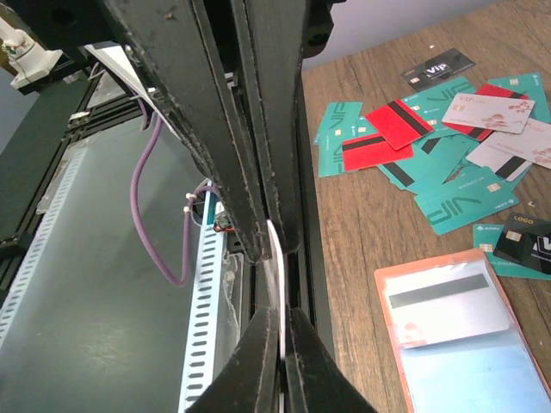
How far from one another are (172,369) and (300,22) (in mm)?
397

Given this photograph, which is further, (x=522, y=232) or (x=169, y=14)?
(x=522, y=232)

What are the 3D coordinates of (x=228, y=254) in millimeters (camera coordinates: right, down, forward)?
(-58, 62, 435)

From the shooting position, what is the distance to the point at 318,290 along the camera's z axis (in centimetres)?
36.7

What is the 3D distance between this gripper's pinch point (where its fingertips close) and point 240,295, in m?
0.311

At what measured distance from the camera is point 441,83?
1.511 ft

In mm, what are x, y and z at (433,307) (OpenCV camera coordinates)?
(145, 92, 302)

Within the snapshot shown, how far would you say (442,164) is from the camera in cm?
39.0

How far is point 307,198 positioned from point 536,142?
0.261 m

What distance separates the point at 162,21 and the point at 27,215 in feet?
2.611

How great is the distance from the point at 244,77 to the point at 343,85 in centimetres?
50.4

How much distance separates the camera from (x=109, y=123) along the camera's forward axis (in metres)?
0.775

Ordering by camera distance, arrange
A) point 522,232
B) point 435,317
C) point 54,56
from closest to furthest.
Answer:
point 435,317
point 522,232
point 54,56

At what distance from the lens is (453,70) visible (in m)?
0.465

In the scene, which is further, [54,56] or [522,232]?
[54,56]

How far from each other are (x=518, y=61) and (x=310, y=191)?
1.043ft

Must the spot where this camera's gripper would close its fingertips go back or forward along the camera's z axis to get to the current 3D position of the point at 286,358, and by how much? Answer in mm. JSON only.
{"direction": "back", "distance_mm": 26}

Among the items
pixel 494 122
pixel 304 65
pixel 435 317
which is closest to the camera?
pixel 435 317

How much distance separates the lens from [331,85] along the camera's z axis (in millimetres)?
548

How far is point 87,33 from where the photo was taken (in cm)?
9.1

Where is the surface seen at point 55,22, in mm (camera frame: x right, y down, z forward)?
(-57, -48, 86)

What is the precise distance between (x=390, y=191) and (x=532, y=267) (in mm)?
155

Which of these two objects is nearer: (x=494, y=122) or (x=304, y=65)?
(x=494, y=122)

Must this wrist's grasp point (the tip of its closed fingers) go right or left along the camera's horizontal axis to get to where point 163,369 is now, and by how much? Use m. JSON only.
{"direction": "left", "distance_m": 0.128}

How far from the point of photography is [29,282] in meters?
0.561

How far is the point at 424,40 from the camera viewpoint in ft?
1.717

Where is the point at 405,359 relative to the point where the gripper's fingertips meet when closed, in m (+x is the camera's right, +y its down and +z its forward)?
(0.114, 0.099, 0.195)
